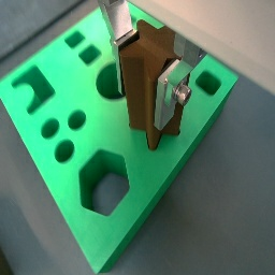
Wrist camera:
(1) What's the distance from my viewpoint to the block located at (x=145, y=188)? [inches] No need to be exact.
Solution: About 6 in from the camera.
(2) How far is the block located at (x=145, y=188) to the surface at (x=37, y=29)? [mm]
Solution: roughly 337 mm
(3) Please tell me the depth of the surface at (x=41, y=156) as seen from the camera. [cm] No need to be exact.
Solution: Depth: 18 cm.
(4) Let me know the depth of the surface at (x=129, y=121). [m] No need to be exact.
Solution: It's roughly 0.18 m from the lens.
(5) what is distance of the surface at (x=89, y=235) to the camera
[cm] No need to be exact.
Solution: Approximately 15 cm.
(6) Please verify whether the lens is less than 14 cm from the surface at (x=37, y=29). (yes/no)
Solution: no
